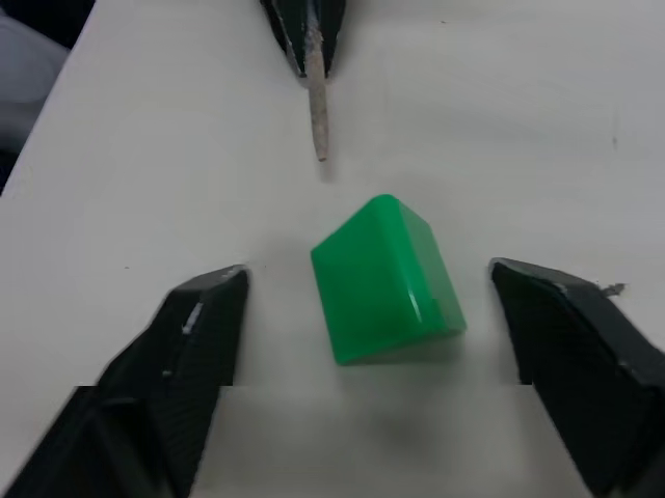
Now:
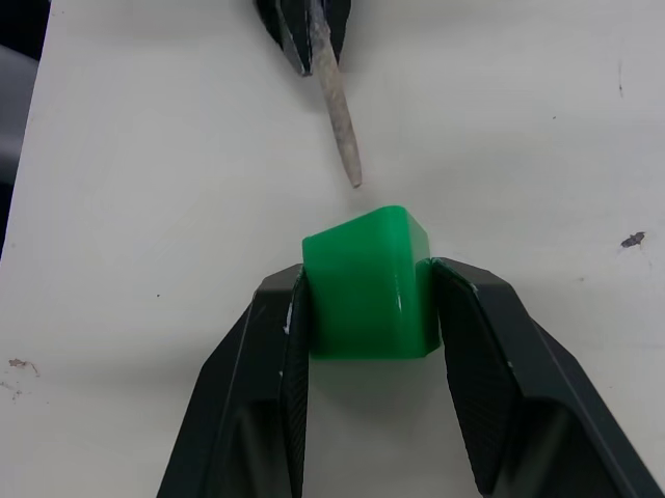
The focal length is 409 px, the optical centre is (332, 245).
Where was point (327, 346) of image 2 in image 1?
moved
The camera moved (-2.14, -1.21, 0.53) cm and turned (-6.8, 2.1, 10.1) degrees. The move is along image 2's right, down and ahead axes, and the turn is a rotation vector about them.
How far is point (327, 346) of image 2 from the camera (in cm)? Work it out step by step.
Same point in image 1: it moved, so can't triangulate
Depth by eye ≈ 8.5 cm
